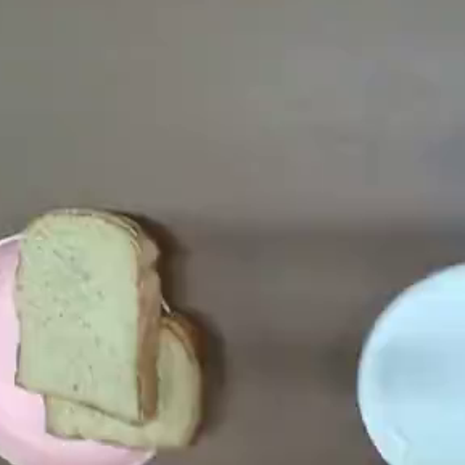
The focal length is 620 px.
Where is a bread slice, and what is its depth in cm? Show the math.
Position in the image: (87, 290)
Endpoints: (84, 404), (90, 211)
Size in the image = √((90 - 84)² + (404 - 211)²) = 193 px
Actual size ≈ 13.9 cm
Depth = focal length · actual size / size in the image = 620 · 13.9 / 193 = 44.7 cm
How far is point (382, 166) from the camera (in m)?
0.434
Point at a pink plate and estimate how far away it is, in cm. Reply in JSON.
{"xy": [5, 415], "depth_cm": 49.5}
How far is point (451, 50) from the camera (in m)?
0.412
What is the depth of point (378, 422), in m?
0.458
